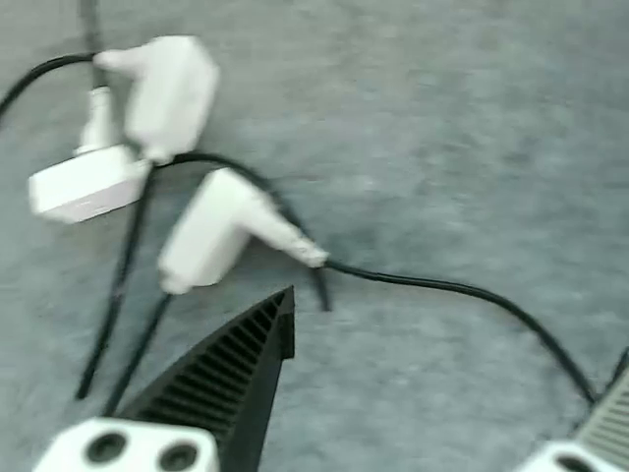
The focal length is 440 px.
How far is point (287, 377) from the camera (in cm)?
19.4
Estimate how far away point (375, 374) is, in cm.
18.4
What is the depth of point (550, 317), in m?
0.17
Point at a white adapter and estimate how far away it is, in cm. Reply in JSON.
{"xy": [173, 71], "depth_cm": 19.9}
